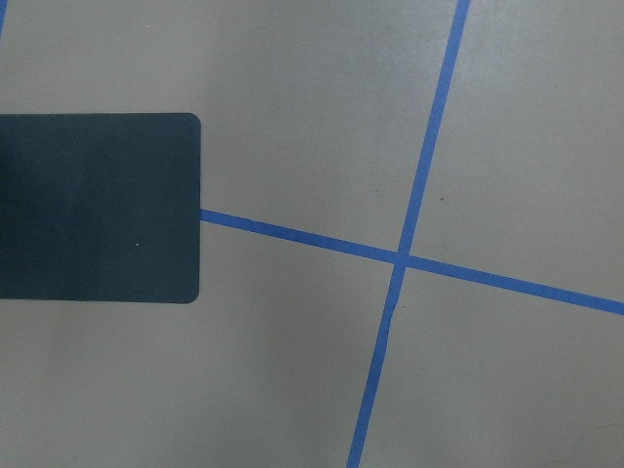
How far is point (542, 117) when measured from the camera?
372 mm

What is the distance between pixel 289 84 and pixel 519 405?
0.334 meters

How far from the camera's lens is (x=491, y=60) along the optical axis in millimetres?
374

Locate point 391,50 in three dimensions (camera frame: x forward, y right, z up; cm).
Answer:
(37.9, 6.7, 15.4)

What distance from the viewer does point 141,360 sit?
1.301 feet

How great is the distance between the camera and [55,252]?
0.400 meters

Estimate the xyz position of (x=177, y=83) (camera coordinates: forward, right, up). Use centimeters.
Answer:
(39.1, -11.7, 13.0)

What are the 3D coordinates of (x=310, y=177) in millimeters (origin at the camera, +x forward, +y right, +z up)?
(385, -1, 47)

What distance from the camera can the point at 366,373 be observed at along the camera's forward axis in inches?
15.12

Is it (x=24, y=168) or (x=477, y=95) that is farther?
(x=24, y=168)

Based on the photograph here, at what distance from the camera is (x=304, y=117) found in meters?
0.385

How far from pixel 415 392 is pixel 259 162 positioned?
0.779 ft

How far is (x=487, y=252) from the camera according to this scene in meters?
0.377

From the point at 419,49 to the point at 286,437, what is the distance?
350 millimetres

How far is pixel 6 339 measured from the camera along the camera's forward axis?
0.404 metres

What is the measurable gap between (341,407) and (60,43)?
40.3cm

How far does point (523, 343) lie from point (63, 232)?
0.409 meters

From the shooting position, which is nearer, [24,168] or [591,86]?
[591,86]

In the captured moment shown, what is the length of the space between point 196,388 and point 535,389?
0.289m

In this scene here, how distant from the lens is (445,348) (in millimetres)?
380
